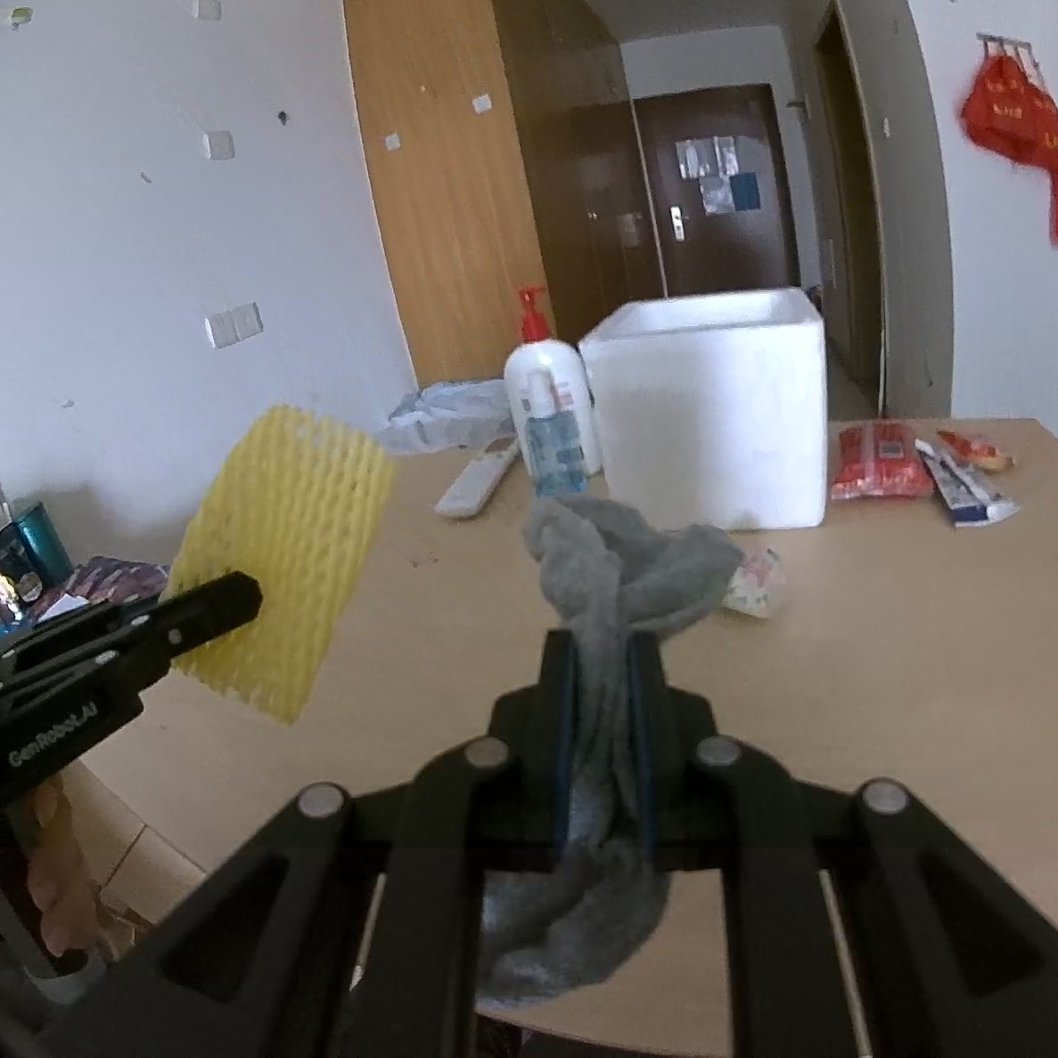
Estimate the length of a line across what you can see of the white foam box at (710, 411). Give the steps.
True span ≈ 16.8 cm
Edge pixels: (595, 417), (826, 406)
Apparent span = √((826 - 595)² + (417 - 406)²) = 231 px
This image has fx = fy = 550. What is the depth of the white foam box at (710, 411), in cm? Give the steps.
Distance = focal length · true span / apparent span = 550 · 16.8 / 231 = 40.0 cm
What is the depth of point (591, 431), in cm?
54.7
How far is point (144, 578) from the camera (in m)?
0.548
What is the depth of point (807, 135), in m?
2.895
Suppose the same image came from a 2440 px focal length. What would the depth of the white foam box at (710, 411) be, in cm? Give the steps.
Distance = focal length · true span / apparent span = 2440 · 16.8 / 231 = 177.5 cm
